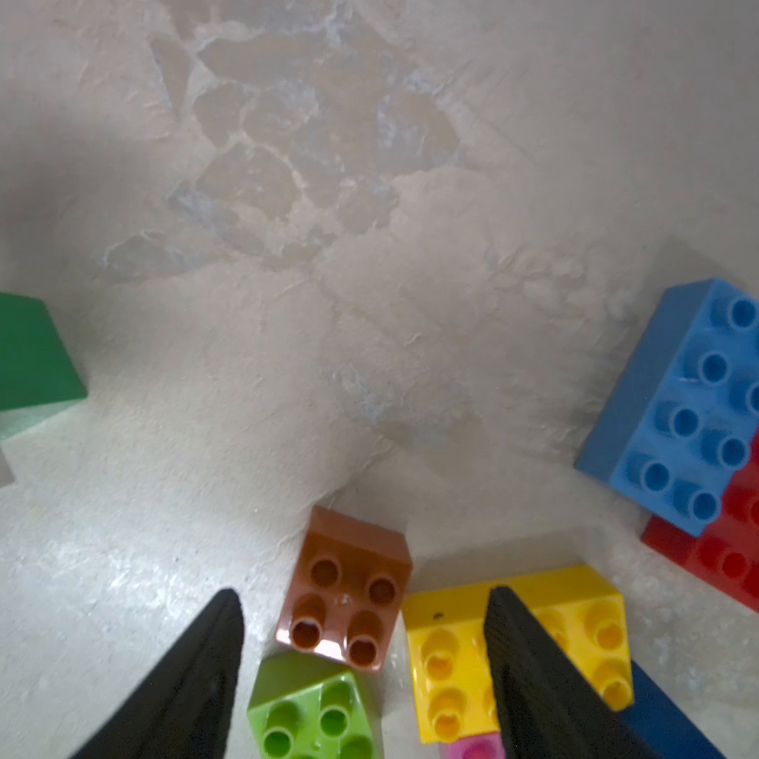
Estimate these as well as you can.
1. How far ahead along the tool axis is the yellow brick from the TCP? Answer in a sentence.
Along the tool axis, the yellow brick sits beyond the tool tip by 22 millimeters.
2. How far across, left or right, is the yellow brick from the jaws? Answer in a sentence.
The side offset from the fingertips to the yellow brick works out to 60 millimeters right.
